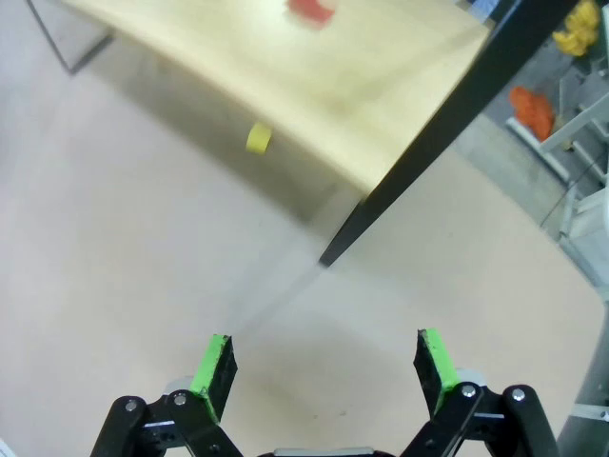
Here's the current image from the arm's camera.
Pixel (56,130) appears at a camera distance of 320mm.
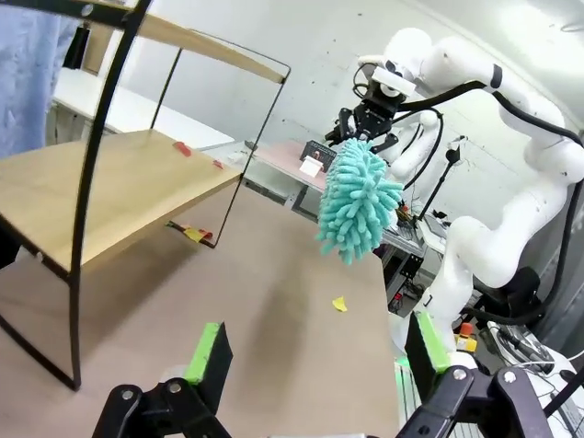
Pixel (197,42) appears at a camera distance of 223mm.
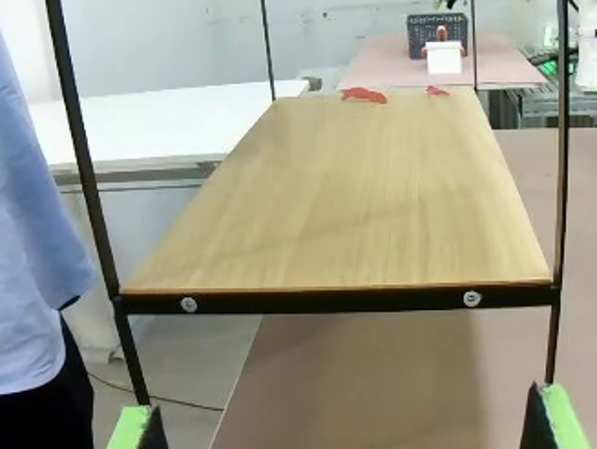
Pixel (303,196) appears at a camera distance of 391mm.
